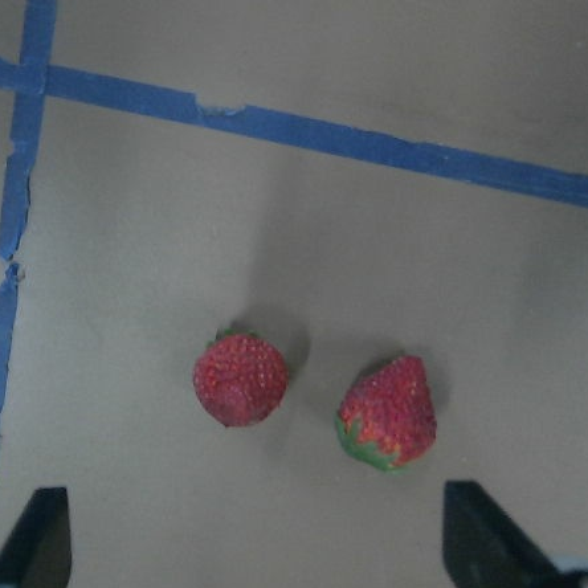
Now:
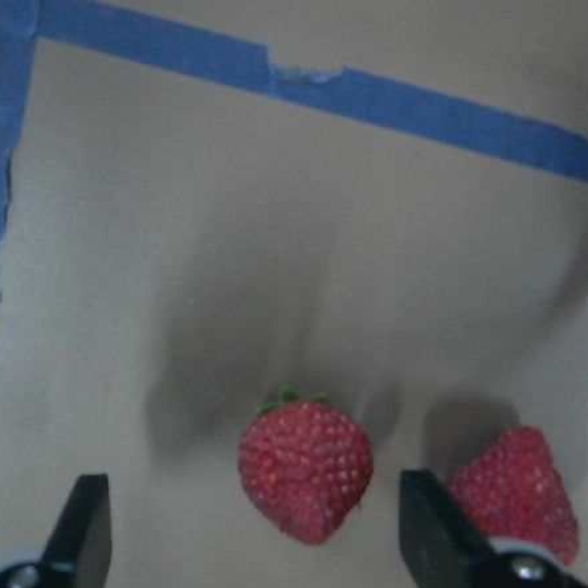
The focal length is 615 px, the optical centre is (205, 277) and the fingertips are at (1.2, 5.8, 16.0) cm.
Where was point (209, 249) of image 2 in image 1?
[167, 232]
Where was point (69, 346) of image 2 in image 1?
[73, 308]
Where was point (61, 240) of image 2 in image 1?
[65, 231]
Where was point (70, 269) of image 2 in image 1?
[72, 252]
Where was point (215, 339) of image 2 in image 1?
[175, 295]
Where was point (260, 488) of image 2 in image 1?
[206, 389]
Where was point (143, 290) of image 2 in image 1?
[123, 264]
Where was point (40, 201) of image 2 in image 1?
[50, 205]
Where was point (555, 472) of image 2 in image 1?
[426, 385]
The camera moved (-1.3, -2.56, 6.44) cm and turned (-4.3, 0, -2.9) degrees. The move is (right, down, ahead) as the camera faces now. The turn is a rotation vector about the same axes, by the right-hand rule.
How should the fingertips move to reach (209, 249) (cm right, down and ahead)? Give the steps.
In image 1: (167, 232)
Lens distortion: small
Without the rotation = (167, 232) rotated by (4.3, 0, 2.9) degrees = (170, 183)
Disparity in y = 183 - 249 = -66 px
Pixels from centre = 183 - 277 = -94 px
Depth = (focal length × move down - pixels from centre × move ahead) / disparity = (615 × (-2.56) - (-94) × 6.44) / (-66) = (-1574.4 - (-605.36)) / (-66) = -969.04 / (-66) = 14.7 cm
Right of the camera = (x - centre x) × depth / focal length = (209 - 205) × 14.7 / 615 = 0.1 cm
Down from the camera = (y - centre y) × depth / focal length = (249 - 277) × 14.7 / 615 = -0.7 cm
Offset = (right, down, depth) - fingertips = (0.1, -0.7, 14.7) - (1.2, 5.8, 16.0) = (-1.1, -6.5, -1.3) cm
Between the fingers? no
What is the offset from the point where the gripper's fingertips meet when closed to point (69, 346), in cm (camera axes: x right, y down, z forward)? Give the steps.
In image 1: (73, 308)
Lens distortion: small
Without the rotation = (73, 308) rotated by (4.3, 0, 2.9) degrees = (73, 255)
Disparity in y = 255 - 346 = -91 px
Pixels from centre = 255 - 277 = -22 px
Depth = (focal length × move down - pixels from centre × move ahead) / disparity = (615 × (-2.56) - (-22) × 6.44) / (-91) = (-1574.4 - (-141.68)) / (-91) = -1432.72 / (-91) = 15.7 cm
Right of the camera = (x - centre x) × depth / focal length = (69 - 205) × 15.7 / 615 = -3.5 cm
Down from the camera = (y - centre y) × depth / focal length = (346 - 277) × 15.7 / 615 = 1.8 cm
Offset = (right, down, depth) - fingertips = (-3.5, 1.8, 15.7) - (1.2, 5.8, 16.0) = (-4.7, -4.0, -0.3) cm
Between the fingers? no
